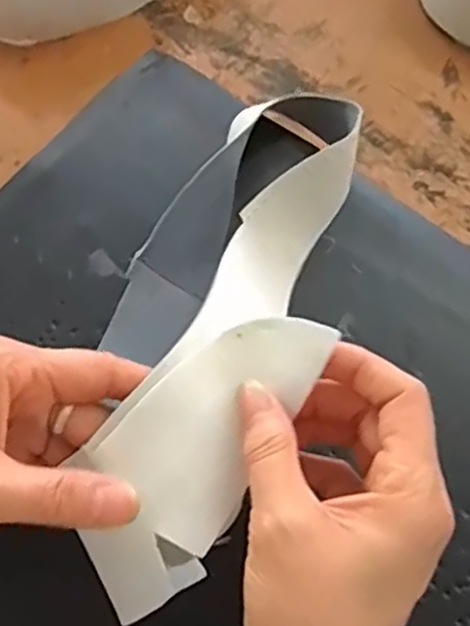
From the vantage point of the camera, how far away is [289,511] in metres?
0.243

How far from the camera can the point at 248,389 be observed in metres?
0.282

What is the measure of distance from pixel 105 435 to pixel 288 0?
0.356m

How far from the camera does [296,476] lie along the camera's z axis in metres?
0.255

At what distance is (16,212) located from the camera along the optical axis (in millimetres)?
399

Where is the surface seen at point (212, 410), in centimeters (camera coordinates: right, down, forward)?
(-0.9, 3.9, 28.0)

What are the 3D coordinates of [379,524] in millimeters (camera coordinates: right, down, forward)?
(49, 72, 235)

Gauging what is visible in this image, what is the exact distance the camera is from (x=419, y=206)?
17.08 inches

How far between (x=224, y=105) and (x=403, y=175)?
0.397ft

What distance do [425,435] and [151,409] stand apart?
0.105 m

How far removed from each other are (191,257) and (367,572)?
0.203m

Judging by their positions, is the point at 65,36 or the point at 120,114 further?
the point at 65,36

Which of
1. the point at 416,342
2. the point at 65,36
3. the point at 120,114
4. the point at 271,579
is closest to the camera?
the point at 271,579

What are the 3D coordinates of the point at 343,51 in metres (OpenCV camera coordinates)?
(0.074, -0.178, 0.475)

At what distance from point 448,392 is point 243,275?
126mm

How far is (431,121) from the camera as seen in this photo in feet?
1.494

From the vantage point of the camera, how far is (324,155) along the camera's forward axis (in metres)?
0.370

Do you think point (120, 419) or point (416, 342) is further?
point (416, 342)

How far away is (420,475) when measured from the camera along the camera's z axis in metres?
0.241

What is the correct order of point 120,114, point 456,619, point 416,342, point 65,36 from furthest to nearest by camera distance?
point 65,36
point 120,114
point 416,342
point 456,619

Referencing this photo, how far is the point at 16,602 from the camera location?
0.479 m

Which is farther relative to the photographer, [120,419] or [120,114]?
[120,114]

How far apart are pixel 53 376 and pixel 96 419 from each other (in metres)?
0.026
